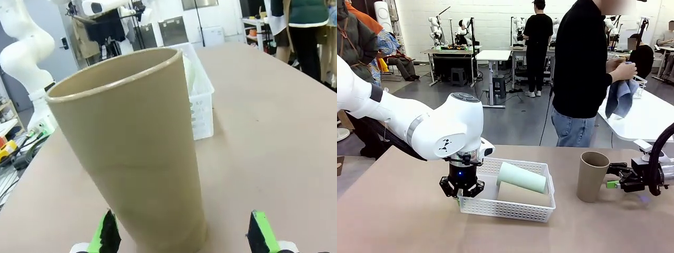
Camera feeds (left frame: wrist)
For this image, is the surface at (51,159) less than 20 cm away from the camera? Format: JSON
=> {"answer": false}
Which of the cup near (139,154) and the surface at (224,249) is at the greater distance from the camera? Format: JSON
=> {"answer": "surface at (224,249)"}
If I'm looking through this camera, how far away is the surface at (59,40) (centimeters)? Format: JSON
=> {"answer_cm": 342}
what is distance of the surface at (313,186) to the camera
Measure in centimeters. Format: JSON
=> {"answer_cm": 21}
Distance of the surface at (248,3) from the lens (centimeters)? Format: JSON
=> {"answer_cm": 355}
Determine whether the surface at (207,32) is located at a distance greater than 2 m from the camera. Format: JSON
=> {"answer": true}
